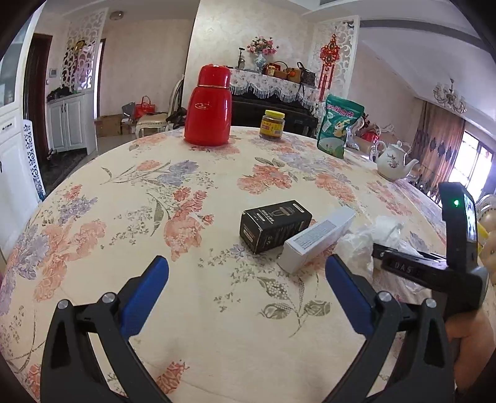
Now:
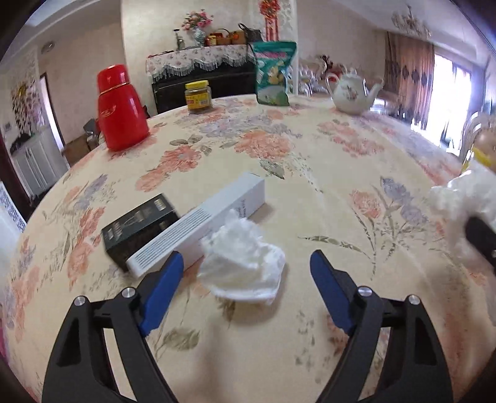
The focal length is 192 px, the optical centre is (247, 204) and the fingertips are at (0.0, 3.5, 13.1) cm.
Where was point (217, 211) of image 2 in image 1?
[339, 224]
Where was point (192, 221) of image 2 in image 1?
[326, 226]
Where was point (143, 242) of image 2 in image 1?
[286, 232]
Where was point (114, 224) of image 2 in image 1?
[260, 210]
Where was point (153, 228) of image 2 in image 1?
[296, 224]
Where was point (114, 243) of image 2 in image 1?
[269, 226]
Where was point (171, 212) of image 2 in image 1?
[310, 216]
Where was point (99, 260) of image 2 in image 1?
[217, 238]
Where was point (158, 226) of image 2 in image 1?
[300, 223]
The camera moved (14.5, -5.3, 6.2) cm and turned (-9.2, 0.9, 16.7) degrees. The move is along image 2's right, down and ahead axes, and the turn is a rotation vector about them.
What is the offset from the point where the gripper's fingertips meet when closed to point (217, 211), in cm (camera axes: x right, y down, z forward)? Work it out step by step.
Match in image 1: (339, 224)
Lens distortion: too large to triangulate
Depth by eye: about 17.5 cm
Right of the camera = (x - centre x) * depth / focal length = (217 - 247) * 17.5 / 192 = -2.7 cm
Down from the camera = (y - centre y) * depth / focal length = (211 - 204) * 17.5 / 192 = 0.6 cm
From the fingertips = (right, down, depth) - fingertips = (-2.7, 0.6, 17.5) - (0.0, 3.5, 13.1) = (-2.7, -2.9, 4.4) cm
Would the fingertips close on that exact spot? no
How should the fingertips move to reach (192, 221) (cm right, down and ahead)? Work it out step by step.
Match in image 1: (326, 226)
Lens distortion: too large to triangulate
Depth by eye: about 16.6 cm
Right of the camera = (x - centre x) * depth / focal length = (192 - 247) * 16.6 / 192 = -4.8 cm
Down from the camera = (y - centre y) * depth / focal length = (221 - 204) * 16.6 / 192 = 1.5 cm
From the fingertips = (right, down, depth) - fingertips = (-4.8, 1.5, 16.6) - (0.0, 3.5, 13.1) = (-4.8, -2.0, 3.5) cm
Would the fingertips close on that exact spot? no
